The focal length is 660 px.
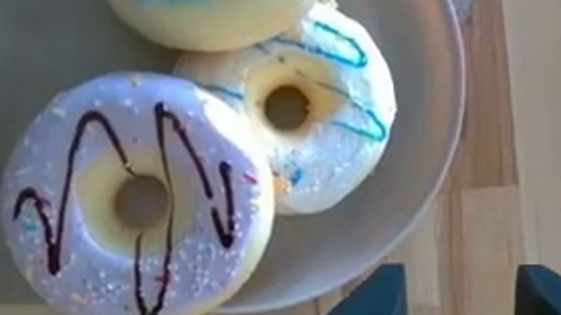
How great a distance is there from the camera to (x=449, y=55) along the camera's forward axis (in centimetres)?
29.1

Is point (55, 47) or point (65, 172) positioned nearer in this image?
point (65, 172)

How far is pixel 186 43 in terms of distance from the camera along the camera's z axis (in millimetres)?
236

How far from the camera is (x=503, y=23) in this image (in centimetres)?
29.8

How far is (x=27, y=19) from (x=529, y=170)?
0.717 feet

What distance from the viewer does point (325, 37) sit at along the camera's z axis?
0.249 metres

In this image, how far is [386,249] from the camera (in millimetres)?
271

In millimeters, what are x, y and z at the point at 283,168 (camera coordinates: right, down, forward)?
(2, 4, 246)

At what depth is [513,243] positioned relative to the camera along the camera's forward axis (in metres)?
0.290

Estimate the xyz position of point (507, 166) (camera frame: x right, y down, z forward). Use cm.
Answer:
(10.6, 0.4, 29.3)

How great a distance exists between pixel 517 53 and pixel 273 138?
130 mm

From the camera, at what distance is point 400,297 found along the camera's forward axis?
91 millimetres

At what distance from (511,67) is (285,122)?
117 millimetres

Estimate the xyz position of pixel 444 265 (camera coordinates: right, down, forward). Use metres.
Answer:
(0.074, 0.048, 0.285)

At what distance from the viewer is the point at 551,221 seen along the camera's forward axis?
11.53 inches

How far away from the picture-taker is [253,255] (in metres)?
0.218

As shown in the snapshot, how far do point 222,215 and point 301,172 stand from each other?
42mm

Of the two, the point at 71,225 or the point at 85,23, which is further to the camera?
the point at 85,23

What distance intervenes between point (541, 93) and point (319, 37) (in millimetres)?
120

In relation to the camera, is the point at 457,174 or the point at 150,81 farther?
the point at 457,174
